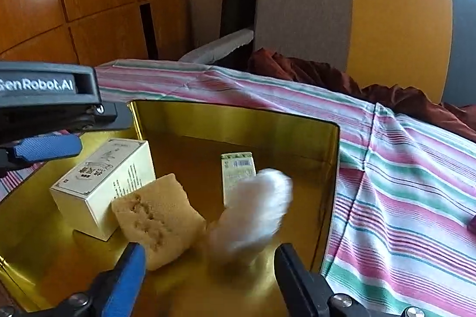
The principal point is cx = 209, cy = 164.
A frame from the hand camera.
In mm, what is the displacement from the camera's optical center to the yellow sponge? Use the axes x right, y down, z forward.
(-38, 30, 200)
